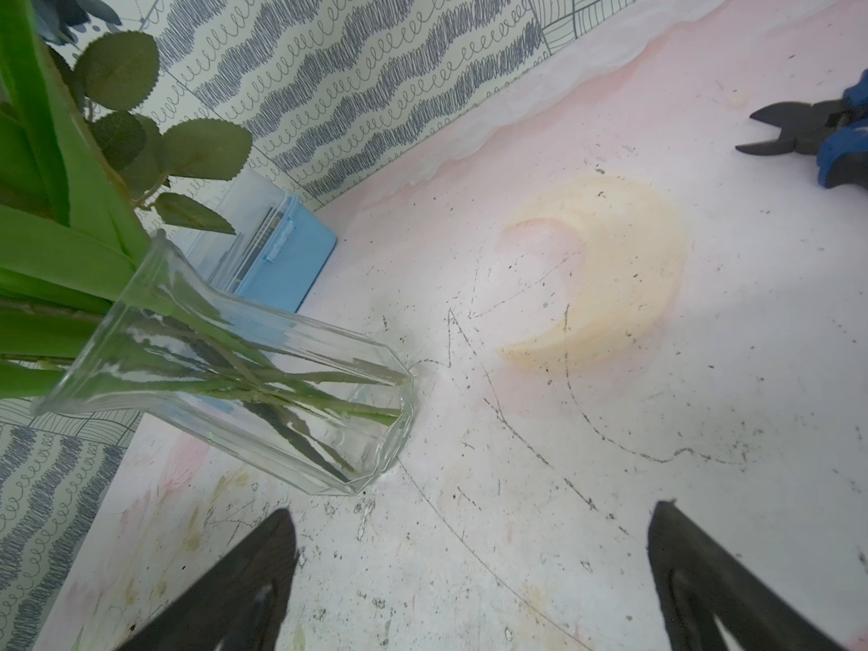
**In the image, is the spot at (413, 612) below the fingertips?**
Yes.

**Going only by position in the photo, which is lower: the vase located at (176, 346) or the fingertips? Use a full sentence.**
In the photo, the fingertips appear lower than the vase located at (176, 346).

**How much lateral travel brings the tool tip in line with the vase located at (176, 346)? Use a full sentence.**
Laterally, the vase located at (176, 346) lies away from the gripper tips by 14.2 centimeters left.

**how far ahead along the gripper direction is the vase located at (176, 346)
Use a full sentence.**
The forward distance from the fingertips along the gripper's pointing direction to the vase located at (176, 346) is 8.9 centimeters.

